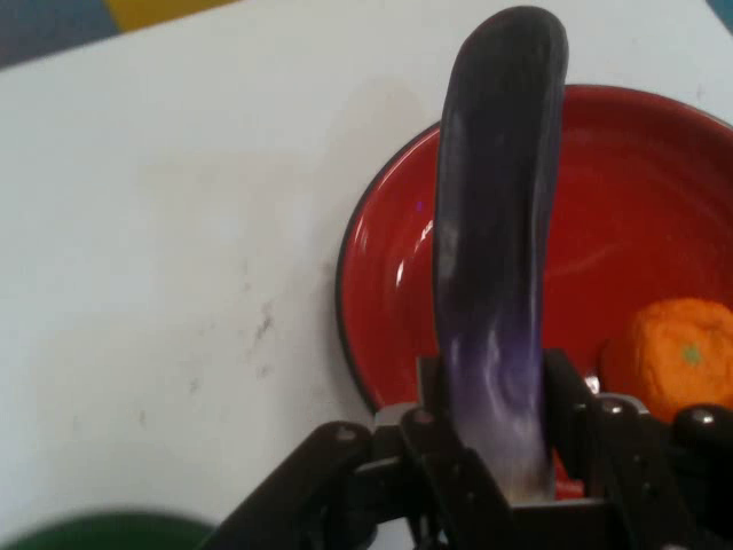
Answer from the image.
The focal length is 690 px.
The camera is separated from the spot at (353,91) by 44.7 cm.
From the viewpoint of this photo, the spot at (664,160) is 38.6 cm away.
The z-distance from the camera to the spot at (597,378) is 34.4 cm.
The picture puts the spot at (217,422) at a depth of 35.4 cm.
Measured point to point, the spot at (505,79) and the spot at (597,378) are 20.5 cm apart.
